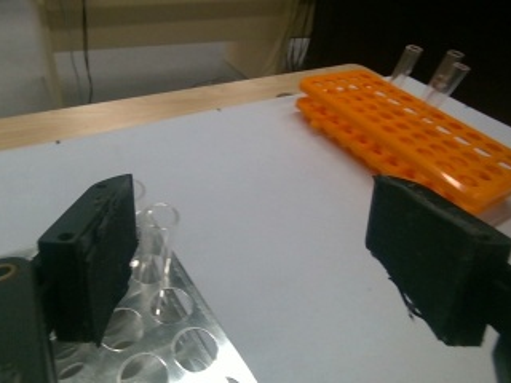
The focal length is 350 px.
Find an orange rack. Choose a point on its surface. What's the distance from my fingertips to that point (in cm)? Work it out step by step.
Where the fingertips would meet: at (247, 197), depth ~ 11.2 cm
Orange rack: at (422, 136), depth ~ 36.2 cm
Ahead = object depth - fingertip depth = 36.2 - 11.2 = 25.0 cm
Right of the fingertips ~ 20.6 cm
Down from the fingertips ~ -6.0 cm
Straight-line distance = sqrt(ahead**2 + right**2 + down**2) = sqrt(25.0**2 + 20.6**2 + (-6.0)**2) = 32.9 cm
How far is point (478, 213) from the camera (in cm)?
32.0
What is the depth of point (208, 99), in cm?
51.0
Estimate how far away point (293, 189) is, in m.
0.35
